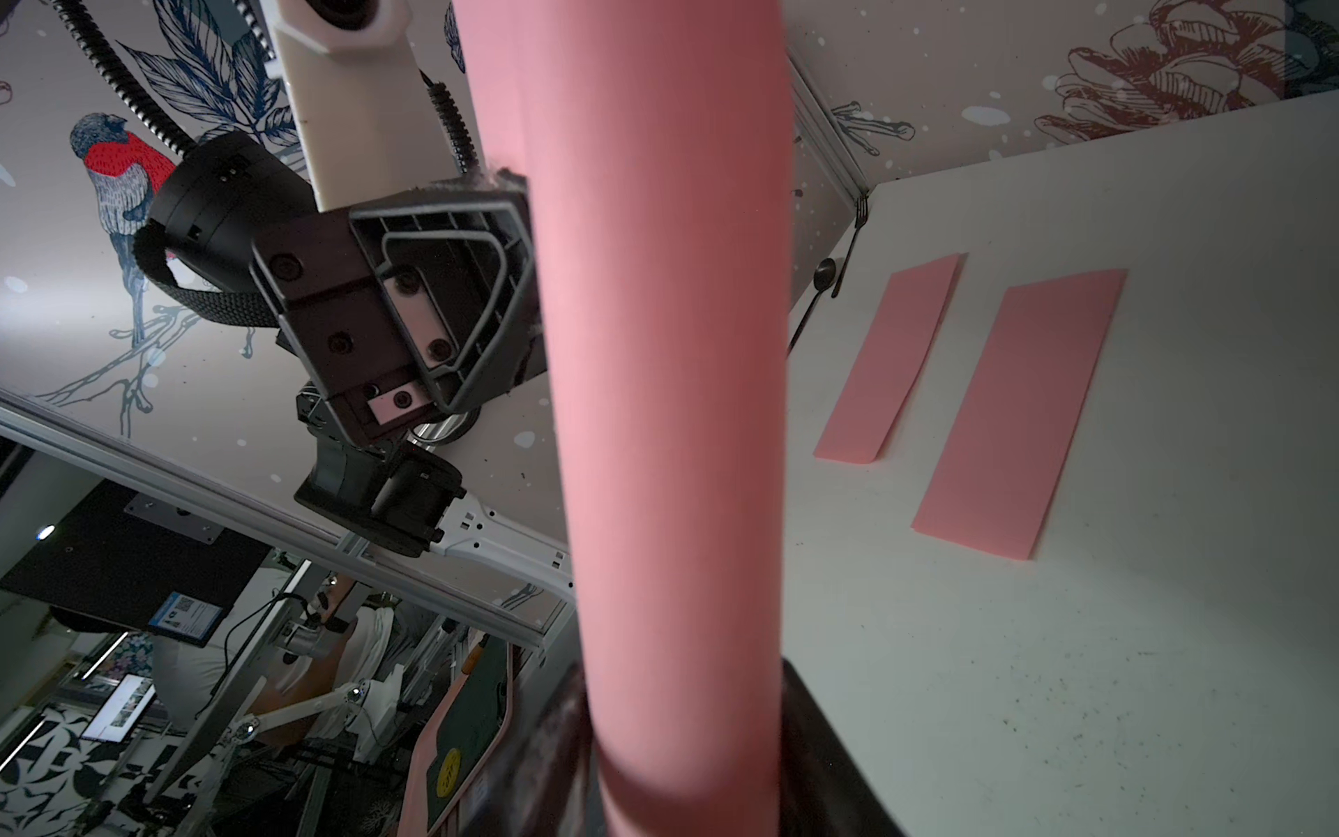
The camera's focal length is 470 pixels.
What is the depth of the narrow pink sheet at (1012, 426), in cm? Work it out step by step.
True size ~ 29.9 cm
Edges: (969, 546), (1066, 278)
Size in the image = sqrt((1066 - 969)**2 + (546 - 278)**2) = 285 px
Distance = focal length * true size / size in the image = 470 * 29.9 / 285 = 49.3 cm
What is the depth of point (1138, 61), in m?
0.520
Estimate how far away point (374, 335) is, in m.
0.150
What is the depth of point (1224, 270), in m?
0.404
